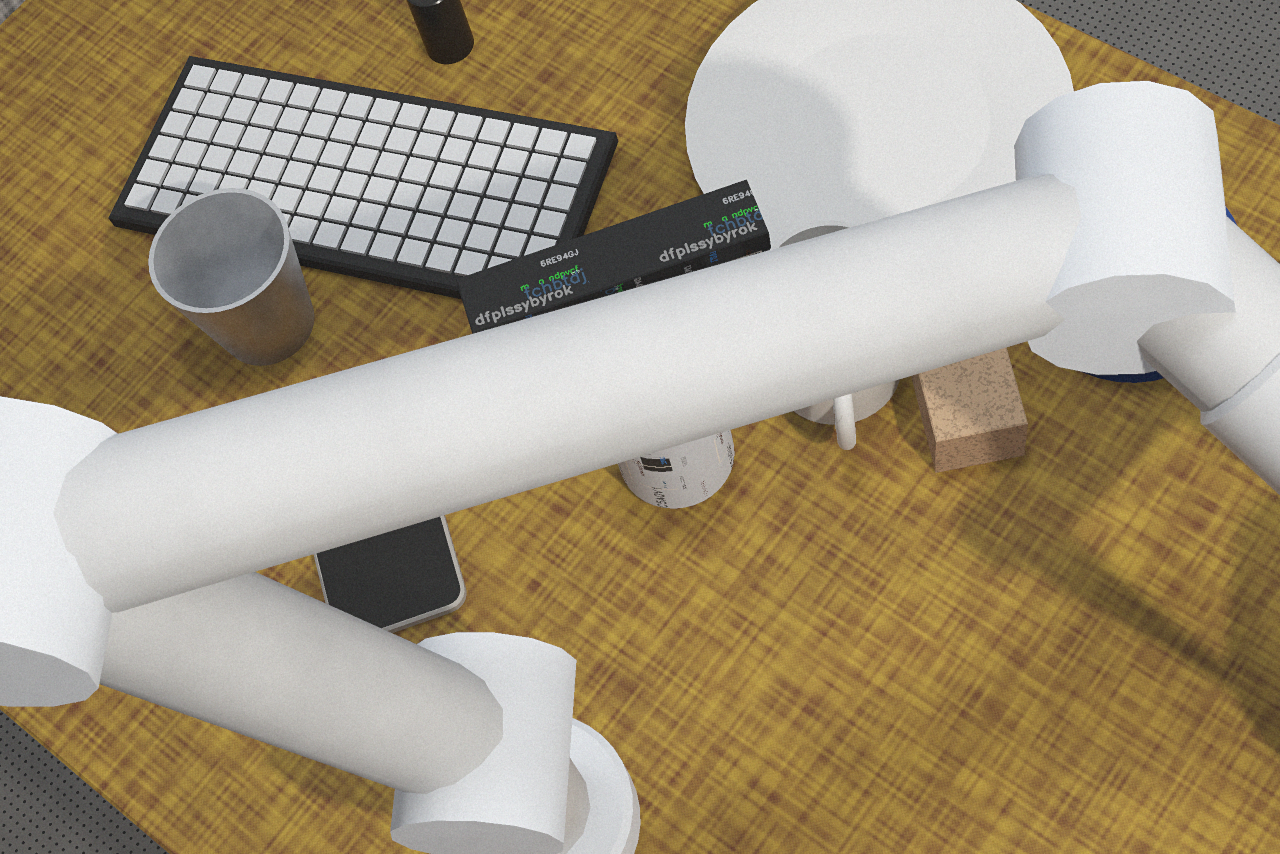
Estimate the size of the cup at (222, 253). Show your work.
Real size ≈ 10.5 cm
Endpoints: (173, 212), (312, 328)
Size in pixels = √((312 − 173)² + (328 − 212)²) = 181 px
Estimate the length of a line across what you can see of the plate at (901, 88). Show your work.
Real size ≈ 23.2 cm
Endpoints: (687, 144), (1058, 48)
Size in pixels = √((1058 − 687)² + (144 − 48)²) = 383 px
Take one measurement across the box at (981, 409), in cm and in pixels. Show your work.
Real size ≈ 5.3 cm
Endpoints: (923, 424), (1020, 400)
Size in pixels = √((1020 − 923)² + (424 − 400)²) = 100 px
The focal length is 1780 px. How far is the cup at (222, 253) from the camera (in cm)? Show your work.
Depth = focal length × real size ÷ size in pixels = 1780 × 10.5 ÷ 181 = 103.3 cm
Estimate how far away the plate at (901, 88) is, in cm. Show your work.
Depth = focal length × real size ÷ size in pixels = 1780 × 23.2 ÷ 383 = 107.8 cm
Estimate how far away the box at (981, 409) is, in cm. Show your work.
Depth = focal length × real size ÷ size in pixels = 1780 × 5.3 ÷ 100 = 94.3 cm
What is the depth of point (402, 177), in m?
1.105
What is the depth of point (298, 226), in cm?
110.0
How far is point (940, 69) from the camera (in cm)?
109.9
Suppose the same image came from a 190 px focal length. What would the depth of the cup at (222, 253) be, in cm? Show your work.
Depth = focal length × real size ÷ size in pixels = 190 × 10.5 ÷ 181 = 11.0 cm
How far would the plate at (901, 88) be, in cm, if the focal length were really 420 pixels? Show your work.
Depth = focal length × real size ÷ size in pixels = 420 × 23.2 ÷ 383 = 25.4 cm
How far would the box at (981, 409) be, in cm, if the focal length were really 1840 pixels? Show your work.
Depth = focal length × real size ÷ size in pixels = 1840 × 5.3 ÷ 100 = 97.5 cm
